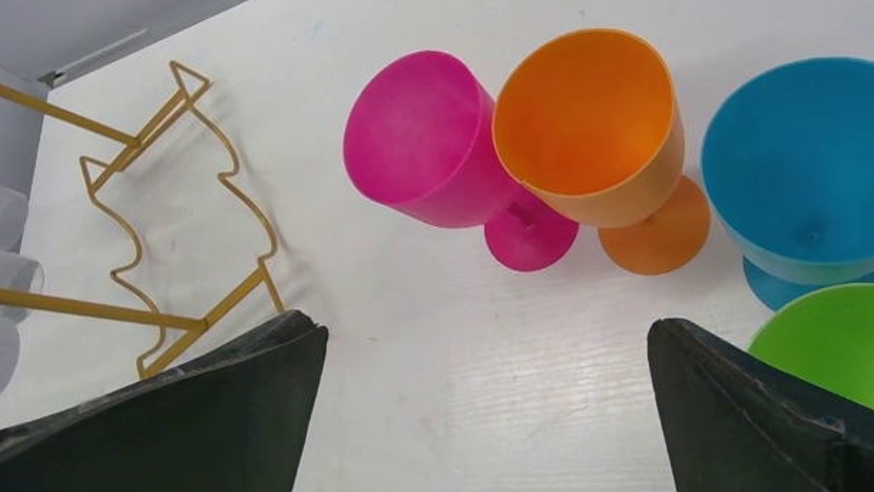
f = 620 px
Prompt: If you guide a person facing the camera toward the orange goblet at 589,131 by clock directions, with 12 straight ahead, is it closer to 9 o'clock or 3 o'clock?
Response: 9 o'clock

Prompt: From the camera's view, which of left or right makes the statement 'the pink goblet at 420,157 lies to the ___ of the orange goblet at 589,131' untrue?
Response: Right

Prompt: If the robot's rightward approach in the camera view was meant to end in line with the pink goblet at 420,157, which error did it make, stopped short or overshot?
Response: Overshot

